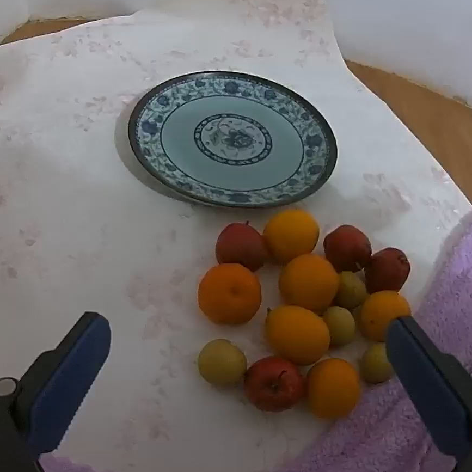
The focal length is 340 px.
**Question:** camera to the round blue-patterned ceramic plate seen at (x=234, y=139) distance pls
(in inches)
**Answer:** 11.3 in

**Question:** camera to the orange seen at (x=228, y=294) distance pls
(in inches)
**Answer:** 7.0 in

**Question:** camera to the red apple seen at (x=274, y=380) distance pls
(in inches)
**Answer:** 6.1 in

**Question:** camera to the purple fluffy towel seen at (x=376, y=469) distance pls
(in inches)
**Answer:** 5.5 in

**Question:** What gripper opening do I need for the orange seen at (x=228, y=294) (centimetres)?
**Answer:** 3.5 cm

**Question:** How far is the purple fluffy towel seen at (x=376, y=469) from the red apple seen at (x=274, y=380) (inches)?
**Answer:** 3.3 in

